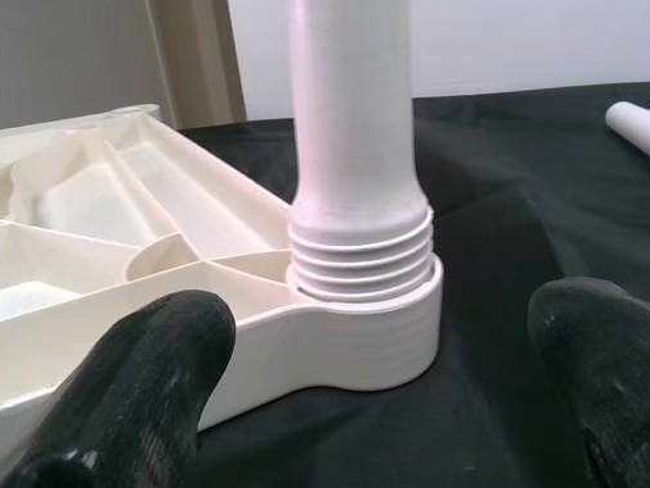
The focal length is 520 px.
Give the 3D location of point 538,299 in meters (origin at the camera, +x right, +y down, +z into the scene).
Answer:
(0.040, 0.010, 0.097)

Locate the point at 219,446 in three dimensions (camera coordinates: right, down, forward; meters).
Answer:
(-0.031, 0.060, 0.153)

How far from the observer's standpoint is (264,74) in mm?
533

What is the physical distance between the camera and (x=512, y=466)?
0.133m

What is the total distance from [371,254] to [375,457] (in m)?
0.057

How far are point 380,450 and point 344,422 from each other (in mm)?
15

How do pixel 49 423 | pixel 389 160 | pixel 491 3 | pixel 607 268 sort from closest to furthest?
1. pixel 49 423
2. pixel 389 160
3. pixel 607 268
4. pixel 491 3

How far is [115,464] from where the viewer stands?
5.9 cm

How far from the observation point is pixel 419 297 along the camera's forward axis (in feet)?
0.526

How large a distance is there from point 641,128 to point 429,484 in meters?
0.305

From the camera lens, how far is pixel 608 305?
79 mm

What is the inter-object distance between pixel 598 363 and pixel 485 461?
0.246ft

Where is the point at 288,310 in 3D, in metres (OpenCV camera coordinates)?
(-0.011, 0.020, 0.157)

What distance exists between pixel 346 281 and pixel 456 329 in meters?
0.061

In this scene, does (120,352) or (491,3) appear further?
(491,3)

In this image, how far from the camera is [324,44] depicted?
136 mm

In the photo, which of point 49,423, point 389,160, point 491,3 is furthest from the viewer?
point 491,3

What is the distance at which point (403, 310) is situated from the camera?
158 millimetres

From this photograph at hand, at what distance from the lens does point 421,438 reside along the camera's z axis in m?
0.146

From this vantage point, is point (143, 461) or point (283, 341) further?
point (283, 341)

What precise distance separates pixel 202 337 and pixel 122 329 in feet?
0.041

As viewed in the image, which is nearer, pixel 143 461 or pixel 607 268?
pixel 143 461

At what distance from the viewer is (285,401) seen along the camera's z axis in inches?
6.56
